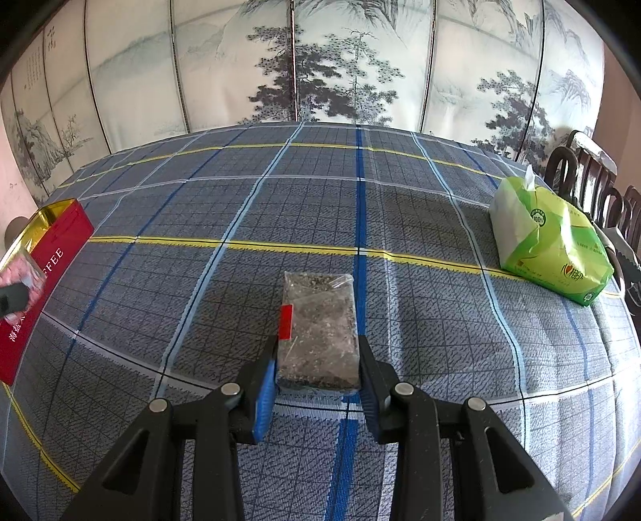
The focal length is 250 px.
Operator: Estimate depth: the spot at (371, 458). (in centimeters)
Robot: ~8.9 centimeters
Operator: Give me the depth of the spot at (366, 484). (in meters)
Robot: ~0.080 meters
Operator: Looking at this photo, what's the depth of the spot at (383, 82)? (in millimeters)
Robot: ~652 millimeters
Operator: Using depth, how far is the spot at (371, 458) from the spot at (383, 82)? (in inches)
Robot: ~38.9 inches
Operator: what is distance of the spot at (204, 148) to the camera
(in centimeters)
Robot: ~33.7 centimeters
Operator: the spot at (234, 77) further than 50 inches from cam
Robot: No
